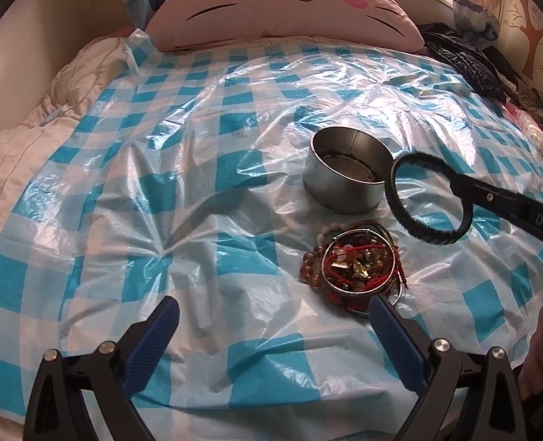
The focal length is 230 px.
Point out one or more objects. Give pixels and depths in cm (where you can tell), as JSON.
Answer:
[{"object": "bracelet", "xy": [399, 207]}, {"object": "round metal tin", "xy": [344, 179], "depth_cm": 20.6}, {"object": "pink cat-face pillow", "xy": [283, 8]}]

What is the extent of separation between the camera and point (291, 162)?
27.2 centimetres

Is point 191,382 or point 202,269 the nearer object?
point 191,382

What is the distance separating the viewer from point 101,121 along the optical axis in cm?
33.3

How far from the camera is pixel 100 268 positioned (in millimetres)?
188

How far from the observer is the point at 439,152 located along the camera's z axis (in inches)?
10.75

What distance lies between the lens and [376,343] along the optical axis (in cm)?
13.4

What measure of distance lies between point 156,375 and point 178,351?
29mm

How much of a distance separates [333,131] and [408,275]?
18.1cm

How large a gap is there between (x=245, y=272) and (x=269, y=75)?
489mm

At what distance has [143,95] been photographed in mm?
429

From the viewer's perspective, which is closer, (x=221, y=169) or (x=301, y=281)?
(x=301, y=281)

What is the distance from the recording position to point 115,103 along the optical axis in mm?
368

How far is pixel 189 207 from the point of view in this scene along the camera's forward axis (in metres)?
0.242

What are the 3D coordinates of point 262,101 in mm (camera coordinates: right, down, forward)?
(-16, -208, 369)

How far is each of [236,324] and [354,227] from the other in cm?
14.1

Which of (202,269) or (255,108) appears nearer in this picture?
(202,269)

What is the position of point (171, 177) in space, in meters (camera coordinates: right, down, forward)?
(-0.123, -0.054, 0.264)
